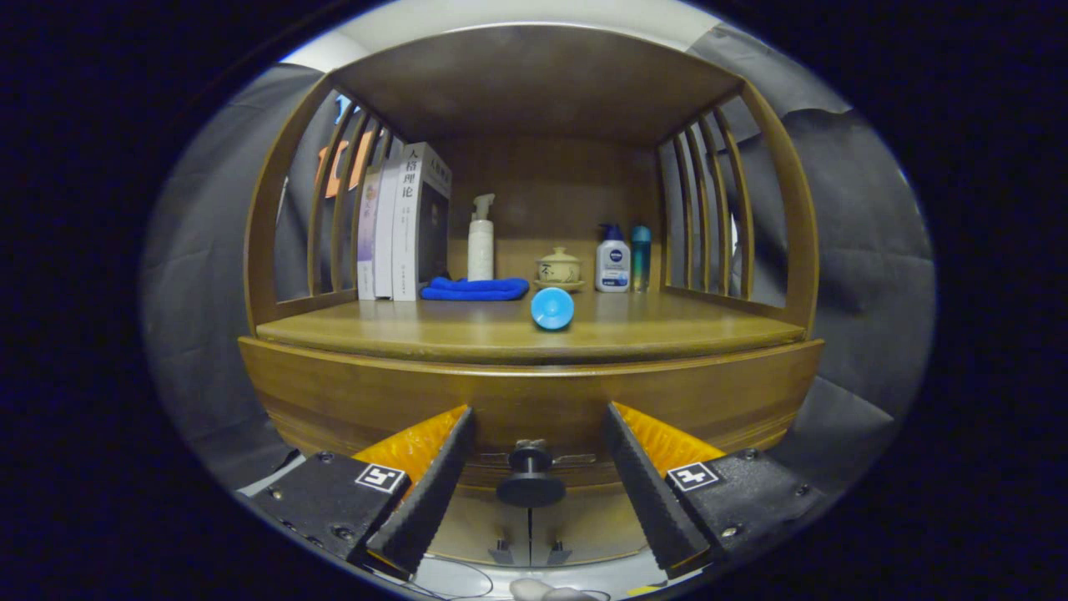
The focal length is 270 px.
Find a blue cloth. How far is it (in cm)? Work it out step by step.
Pixel: (510, 289)
Edges: (424, 288), (527, 289)
Span in pixels = √((527 - 424)² + (289 - 288)²) = 103 px
True span ≈ 14.6 cm
Distance from the camera = focal length × true span / span in pixels = 270 × 14.6 / 103 = 38.3 cm
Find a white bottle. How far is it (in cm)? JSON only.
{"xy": [613, 253], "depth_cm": 45.2}
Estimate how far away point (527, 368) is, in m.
0.15
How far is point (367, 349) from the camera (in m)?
0.15
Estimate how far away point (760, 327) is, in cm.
18.3
